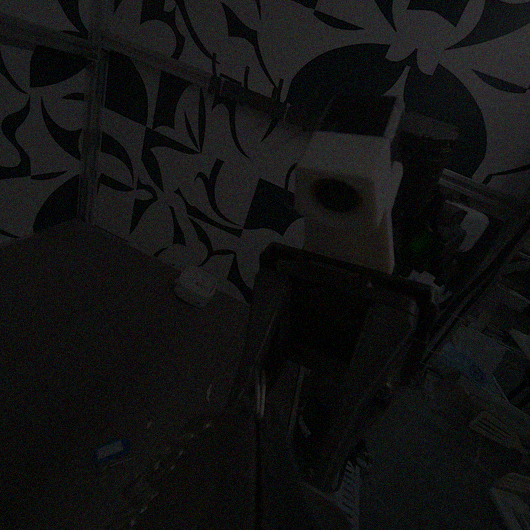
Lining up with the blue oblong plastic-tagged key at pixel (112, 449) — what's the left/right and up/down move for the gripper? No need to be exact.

195mm left / 317mm down.

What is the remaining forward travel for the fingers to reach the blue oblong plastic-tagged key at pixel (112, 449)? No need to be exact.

190mm.

